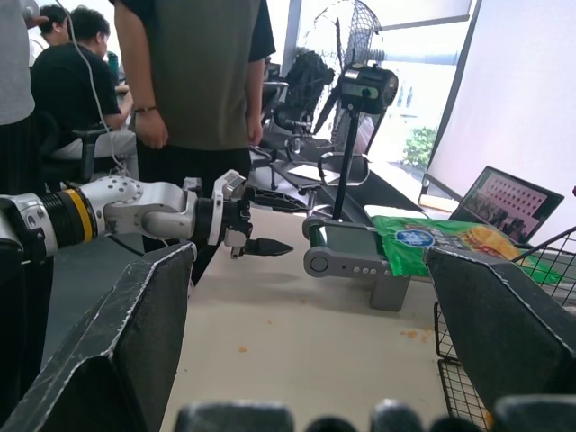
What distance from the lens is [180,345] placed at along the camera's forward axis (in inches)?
3.43

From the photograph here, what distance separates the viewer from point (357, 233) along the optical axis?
20.43 inches

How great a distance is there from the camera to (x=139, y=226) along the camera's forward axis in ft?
1.341

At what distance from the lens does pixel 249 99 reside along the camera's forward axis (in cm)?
101.5

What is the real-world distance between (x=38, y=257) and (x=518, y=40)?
1468mm

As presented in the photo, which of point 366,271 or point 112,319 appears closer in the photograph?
point 112,319

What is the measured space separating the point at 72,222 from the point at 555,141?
120.8 centimetres

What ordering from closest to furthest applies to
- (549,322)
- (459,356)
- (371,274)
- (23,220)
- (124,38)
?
(549,322) → (459,356) → (23,220) → (371,274) → (124,38)

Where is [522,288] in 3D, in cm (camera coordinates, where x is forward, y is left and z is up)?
(7.0, -4.7, -1.4)

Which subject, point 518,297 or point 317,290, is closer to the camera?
point 518,297

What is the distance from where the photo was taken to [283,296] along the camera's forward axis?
0.466m

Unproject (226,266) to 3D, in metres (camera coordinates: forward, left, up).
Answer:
(0.510, 0.083, -0.071)

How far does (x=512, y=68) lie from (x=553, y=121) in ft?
0.966

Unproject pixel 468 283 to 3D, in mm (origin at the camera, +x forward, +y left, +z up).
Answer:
(83, -43, -15)

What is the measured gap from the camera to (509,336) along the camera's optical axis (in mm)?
69

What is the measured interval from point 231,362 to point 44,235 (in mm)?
219

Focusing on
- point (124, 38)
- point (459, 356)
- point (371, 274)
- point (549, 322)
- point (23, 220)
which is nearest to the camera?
point (549, 322)

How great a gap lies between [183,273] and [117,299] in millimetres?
26

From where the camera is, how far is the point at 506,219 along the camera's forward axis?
1.074 meters

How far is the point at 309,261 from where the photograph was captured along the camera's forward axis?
0.442 meters

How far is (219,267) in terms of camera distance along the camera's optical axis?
50.7 centimetres

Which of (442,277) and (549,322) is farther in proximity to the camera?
(442,277)

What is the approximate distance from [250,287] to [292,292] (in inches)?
2.24
